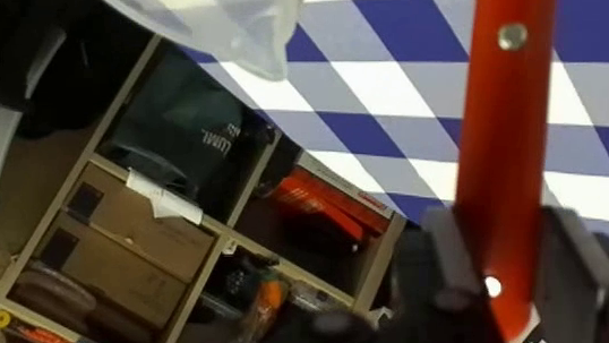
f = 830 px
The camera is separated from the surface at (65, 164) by 2.1 m.
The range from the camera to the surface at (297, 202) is 2.0 m.
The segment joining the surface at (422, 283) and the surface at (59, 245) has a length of 2.0 m.
